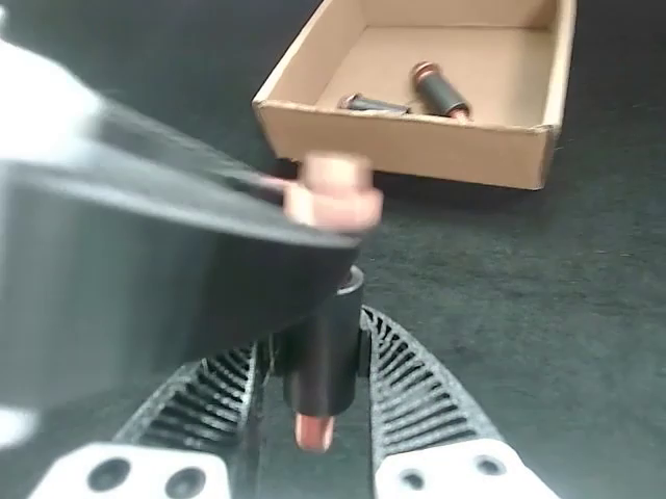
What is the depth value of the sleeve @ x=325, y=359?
The camera is 0.116 m from the sleeve @ x=325, y=359.
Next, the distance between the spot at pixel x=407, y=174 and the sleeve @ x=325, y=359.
I get 0.172 m.
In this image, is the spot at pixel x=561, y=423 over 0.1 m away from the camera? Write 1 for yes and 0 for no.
1
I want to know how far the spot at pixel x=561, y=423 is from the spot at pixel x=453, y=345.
It comes to 0.049 m.
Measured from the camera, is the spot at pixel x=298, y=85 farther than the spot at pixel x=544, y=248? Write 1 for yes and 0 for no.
1
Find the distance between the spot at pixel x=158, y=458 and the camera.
Estimated at 0.075 m.
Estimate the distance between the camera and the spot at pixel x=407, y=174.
Its depth is about 0.268 m.
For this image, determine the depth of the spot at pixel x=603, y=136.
Roughly 0.265 m.
